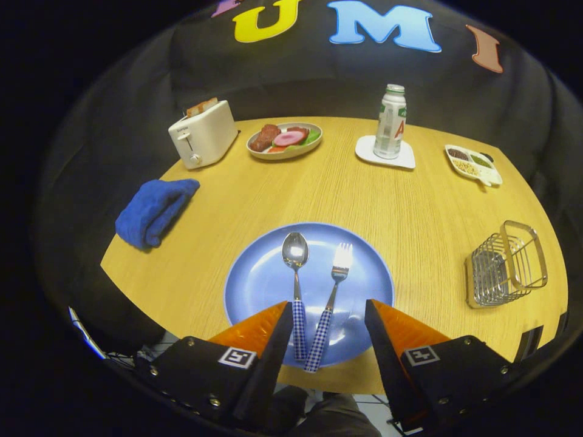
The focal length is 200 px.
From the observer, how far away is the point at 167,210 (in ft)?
1.153

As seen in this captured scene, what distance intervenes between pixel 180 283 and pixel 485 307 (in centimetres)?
46.6

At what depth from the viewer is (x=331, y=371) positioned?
6.29 inches

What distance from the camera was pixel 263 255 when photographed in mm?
271

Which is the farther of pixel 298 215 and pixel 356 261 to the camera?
pixel 298 215

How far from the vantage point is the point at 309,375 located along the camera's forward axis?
0.530ft

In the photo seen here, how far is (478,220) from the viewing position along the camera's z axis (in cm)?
24.0

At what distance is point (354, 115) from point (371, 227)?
20.82 inches

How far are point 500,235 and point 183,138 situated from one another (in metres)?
0.657

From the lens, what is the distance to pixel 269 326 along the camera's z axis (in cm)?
10.7

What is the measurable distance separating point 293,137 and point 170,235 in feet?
1.300

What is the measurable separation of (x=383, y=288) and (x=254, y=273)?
16.7 centimetres

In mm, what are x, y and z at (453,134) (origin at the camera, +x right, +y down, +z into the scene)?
(535, -354, 459)

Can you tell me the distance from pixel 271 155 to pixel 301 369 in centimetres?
46.9

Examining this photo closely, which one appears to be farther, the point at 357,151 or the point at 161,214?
the point at 357,151

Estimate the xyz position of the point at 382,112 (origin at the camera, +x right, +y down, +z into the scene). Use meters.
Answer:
(0.170, -0.251, 0.318)

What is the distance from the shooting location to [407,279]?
216 mm

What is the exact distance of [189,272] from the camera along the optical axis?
295mm

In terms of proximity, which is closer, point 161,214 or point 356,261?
point 356,261

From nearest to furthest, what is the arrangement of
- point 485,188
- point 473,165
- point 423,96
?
point 485,188 → point 473,165 → point 423,96

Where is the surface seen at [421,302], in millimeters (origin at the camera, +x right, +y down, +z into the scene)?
(157, 122, 189)

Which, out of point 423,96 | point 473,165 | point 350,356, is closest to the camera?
point 350,356

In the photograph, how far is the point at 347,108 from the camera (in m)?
0.569
